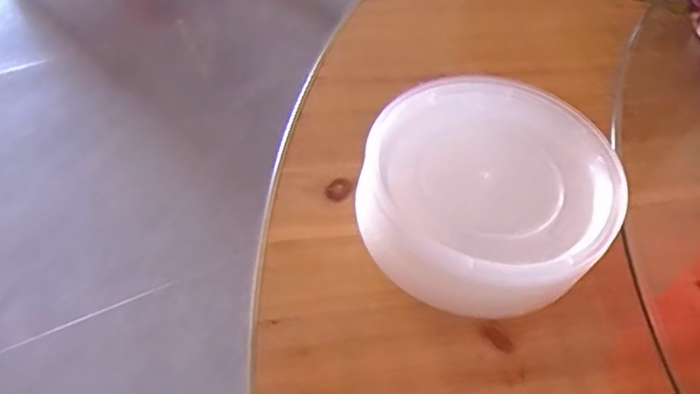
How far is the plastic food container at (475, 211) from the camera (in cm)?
43.7
